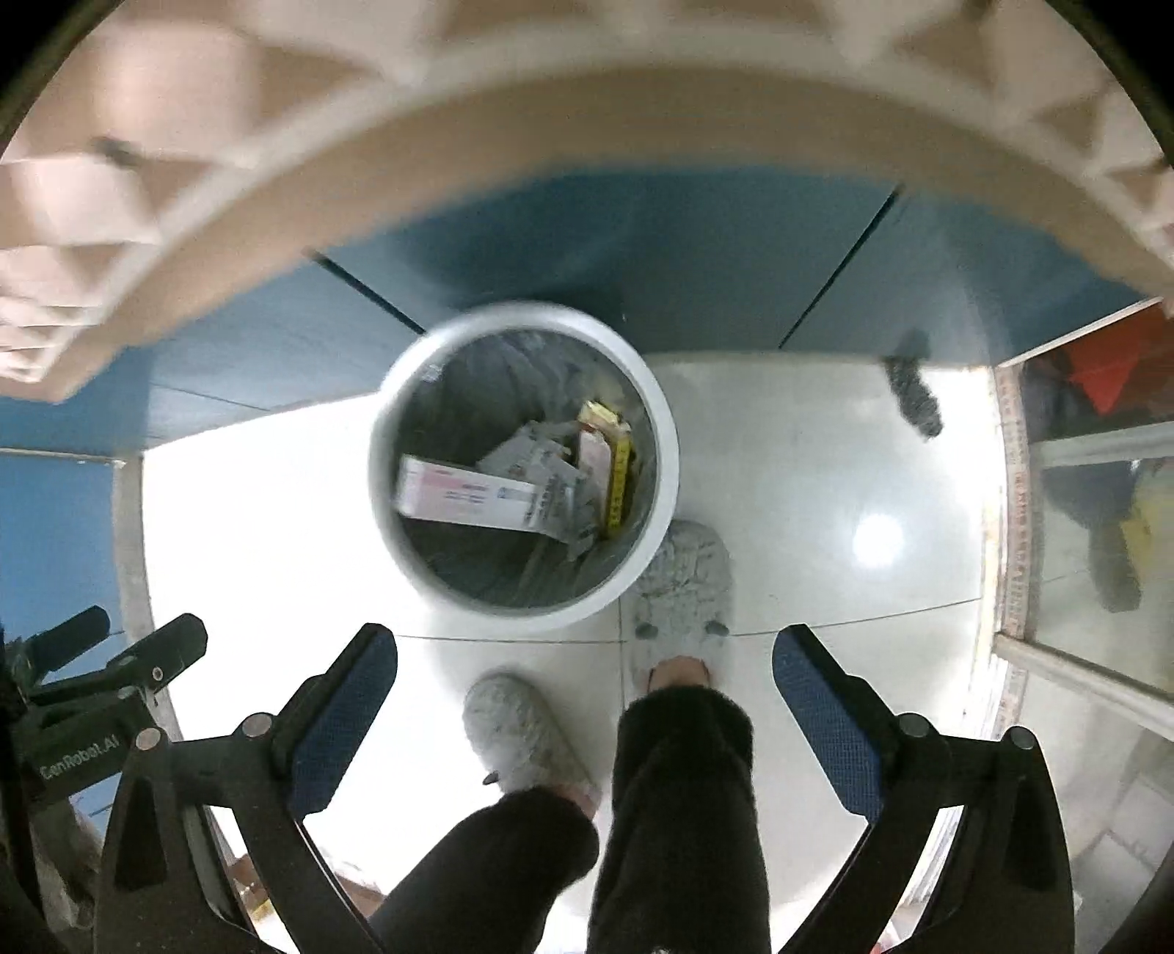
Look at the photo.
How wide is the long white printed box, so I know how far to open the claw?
~3 centimetres.
